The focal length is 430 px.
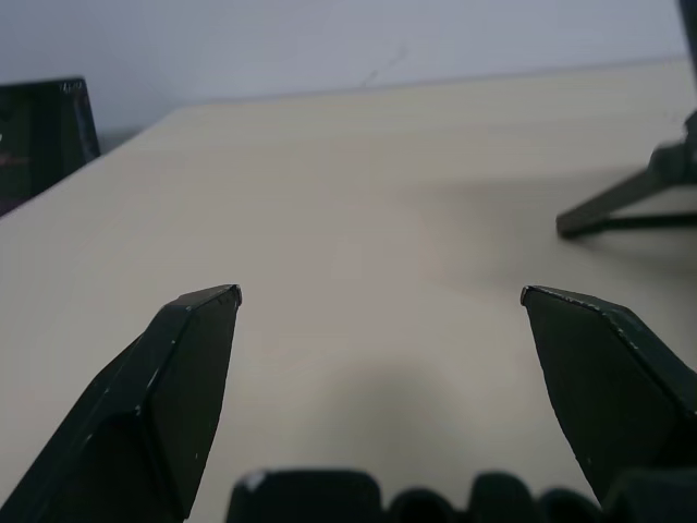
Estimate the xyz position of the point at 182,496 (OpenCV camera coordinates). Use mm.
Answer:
(-27, 37, 68)

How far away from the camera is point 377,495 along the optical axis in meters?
0.053

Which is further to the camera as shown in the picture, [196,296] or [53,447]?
[196,296]

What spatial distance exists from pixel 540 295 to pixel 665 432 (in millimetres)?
40

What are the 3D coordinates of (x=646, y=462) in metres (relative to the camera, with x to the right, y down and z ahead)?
(0.045, 0.030, 0.064)

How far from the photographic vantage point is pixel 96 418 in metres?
0.057

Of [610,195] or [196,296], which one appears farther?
[610,195]

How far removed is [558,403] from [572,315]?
0.75 inches

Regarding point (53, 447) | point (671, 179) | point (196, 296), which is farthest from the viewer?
point (671, 179)

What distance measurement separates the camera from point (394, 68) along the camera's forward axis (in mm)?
611

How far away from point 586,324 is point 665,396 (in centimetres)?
2.0

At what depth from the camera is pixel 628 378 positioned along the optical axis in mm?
67

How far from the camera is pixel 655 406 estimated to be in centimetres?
6.2

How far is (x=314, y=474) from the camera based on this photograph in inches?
2.16

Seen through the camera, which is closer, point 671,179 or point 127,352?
point 127,352

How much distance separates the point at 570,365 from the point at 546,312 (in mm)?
14

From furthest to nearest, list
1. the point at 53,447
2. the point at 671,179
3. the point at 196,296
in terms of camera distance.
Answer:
1. the point at 671,179
2. the point at 196,296
3. the point at 53,447

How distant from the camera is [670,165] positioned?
0.173m

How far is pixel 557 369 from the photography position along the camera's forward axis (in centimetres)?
8.8

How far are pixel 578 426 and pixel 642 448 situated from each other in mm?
16

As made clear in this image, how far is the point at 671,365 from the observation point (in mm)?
64

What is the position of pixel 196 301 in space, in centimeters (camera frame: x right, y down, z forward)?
(-2.8, 0.7, 8.0)
